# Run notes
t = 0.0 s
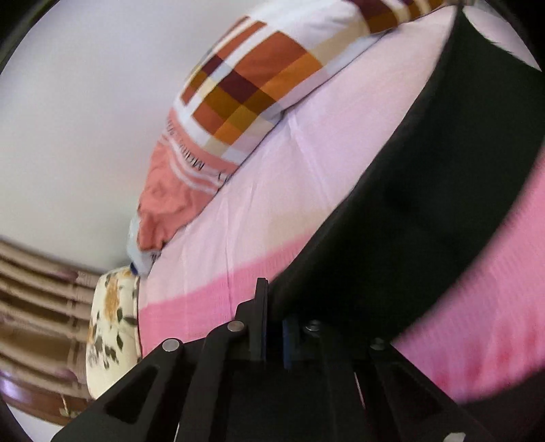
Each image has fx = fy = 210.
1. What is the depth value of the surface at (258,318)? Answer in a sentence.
The surface at (258,318) has a depth from the camera of 85 mm.
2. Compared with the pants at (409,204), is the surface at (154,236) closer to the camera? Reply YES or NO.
NO.
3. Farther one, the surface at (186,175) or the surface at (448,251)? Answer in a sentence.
Given the surface at (186,175) and the surface at (448,251), the farther one from the lens is the surface at (186,175).
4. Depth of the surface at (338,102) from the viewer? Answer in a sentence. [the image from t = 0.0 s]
The surface at (338,102) is at a depth of 217 mm.
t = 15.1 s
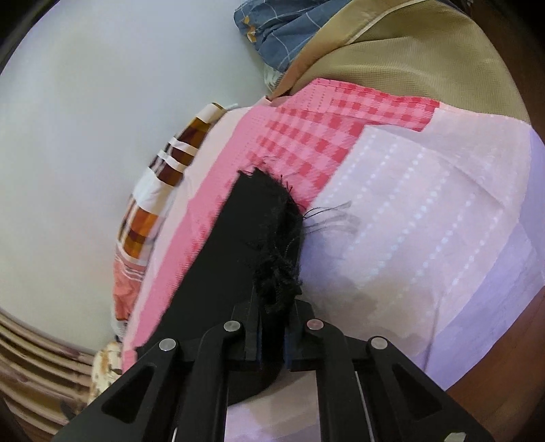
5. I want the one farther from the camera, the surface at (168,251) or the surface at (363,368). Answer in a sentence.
As for the surface at (168,251) and the surface at (363,368), the farther away is the surface at (168,251).
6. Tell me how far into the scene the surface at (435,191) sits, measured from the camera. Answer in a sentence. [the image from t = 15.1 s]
From where the picture was taken, the surface at (435,191) is about 96 mm away.
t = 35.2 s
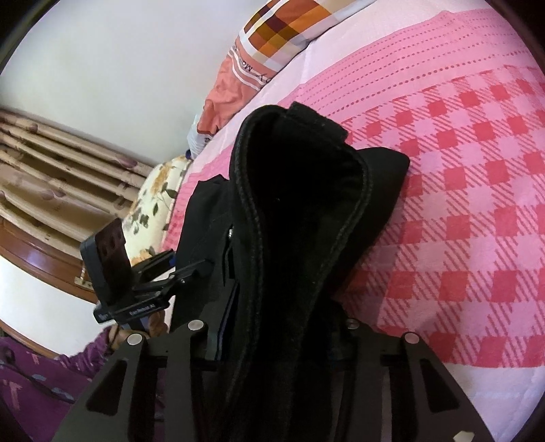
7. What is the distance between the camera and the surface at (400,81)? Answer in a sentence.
The surface at (400,81) has a depth from the camera of 121 mm.
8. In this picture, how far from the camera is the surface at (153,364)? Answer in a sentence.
In this image, the depth of the surface at (153,364) is roughly 59 mm.
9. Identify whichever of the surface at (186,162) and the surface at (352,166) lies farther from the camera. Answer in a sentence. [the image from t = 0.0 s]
Depth comparison of the surface at (186,162) and the surface at (352,166): the farther is the surface at (186,162).
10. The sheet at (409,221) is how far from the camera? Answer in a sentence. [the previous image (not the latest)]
The sheet at (409,221) has a depth from the camera of 105 mm.
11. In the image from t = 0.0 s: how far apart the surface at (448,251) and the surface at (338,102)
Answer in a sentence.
Measured point to point, the surface at (448,251) and the surface at (338,102) are 212 mm apart.
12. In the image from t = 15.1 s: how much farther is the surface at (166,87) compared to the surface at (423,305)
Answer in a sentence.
The distance from the camera to the surface at (166,87) minus the distance to the surface at (423,305) comes out to 476 mm.
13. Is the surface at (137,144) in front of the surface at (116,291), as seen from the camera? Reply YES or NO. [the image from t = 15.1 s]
YES.
